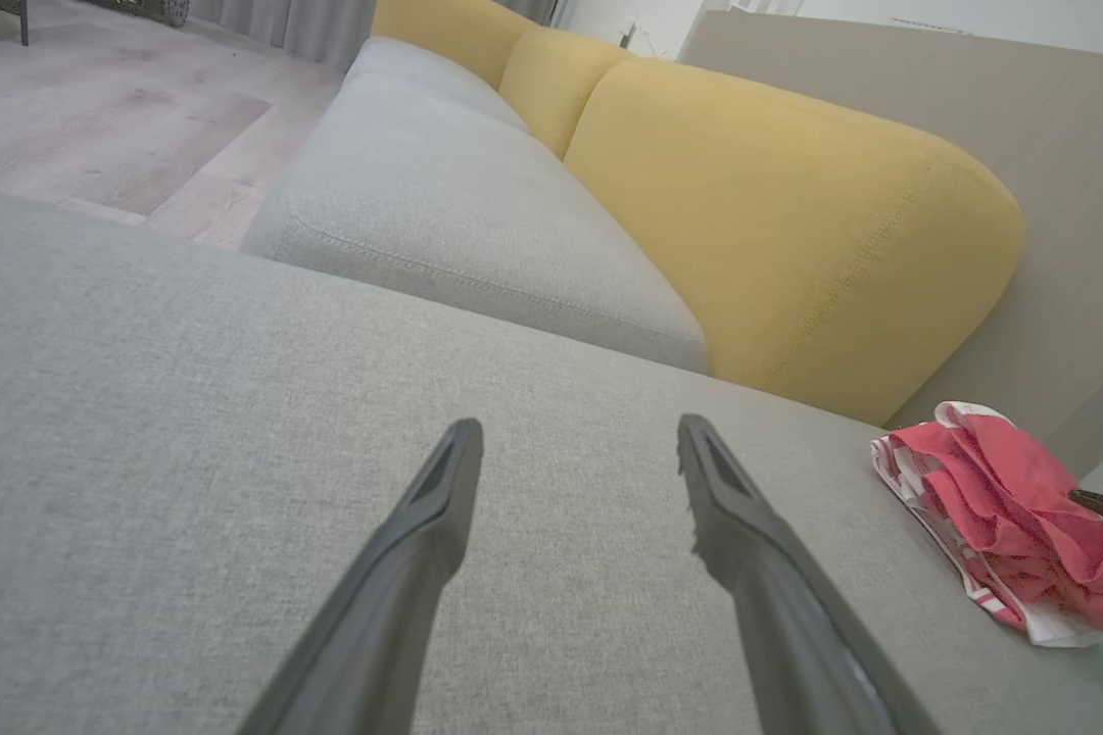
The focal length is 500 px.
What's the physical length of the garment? 193 millimetres
